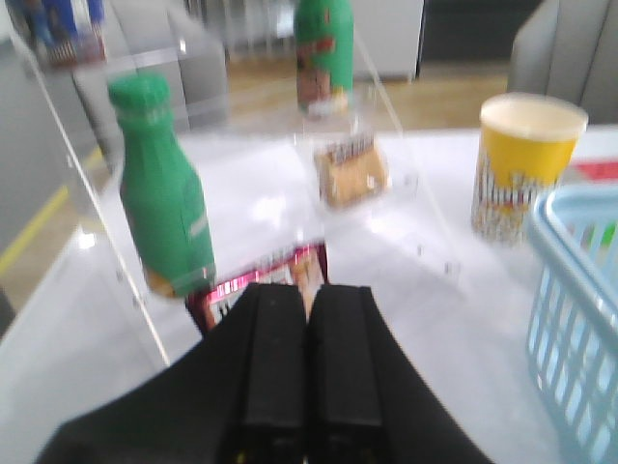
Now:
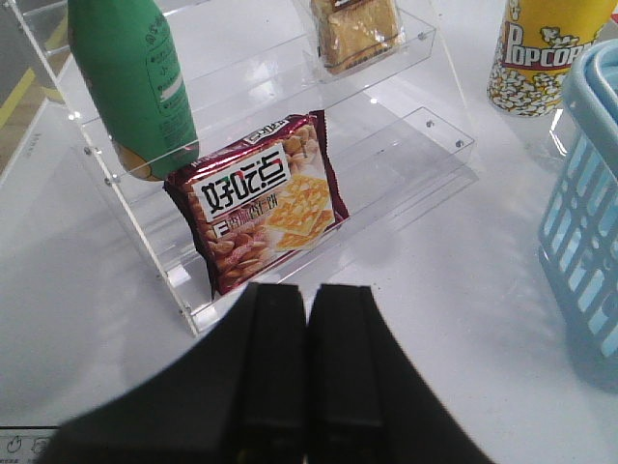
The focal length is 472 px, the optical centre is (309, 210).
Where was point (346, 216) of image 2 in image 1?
hidden
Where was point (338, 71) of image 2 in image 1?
[337, 210]
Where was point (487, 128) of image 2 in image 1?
[472, 254]
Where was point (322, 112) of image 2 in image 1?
[323, 242]
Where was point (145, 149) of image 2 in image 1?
[170, 272]
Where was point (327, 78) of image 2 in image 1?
[328, 216]
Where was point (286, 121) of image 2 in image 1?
[292, 248]
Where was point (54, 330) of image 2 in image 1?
hidden
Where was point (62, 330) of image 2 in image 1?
hidden
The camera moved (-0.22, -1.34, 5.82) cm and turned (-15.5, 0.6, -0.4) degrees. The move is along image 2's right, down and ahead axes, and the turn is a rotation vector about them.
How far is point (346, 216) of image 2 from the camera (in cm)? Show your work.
In image 1: hidden, so can't triangulate
Depth: about 46.8 cm
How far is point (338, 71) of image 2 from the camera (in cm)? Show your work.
In image 1: (337, 210)
Lens distortion: small
Corrected for the turn = (337, 210) rotated by (15.5, -0.6, 0.4) degrees = (333, 79)
Parallax in y = 79 - 71 = 8 px, too small to triangulate
Depth: about 44.9 cm
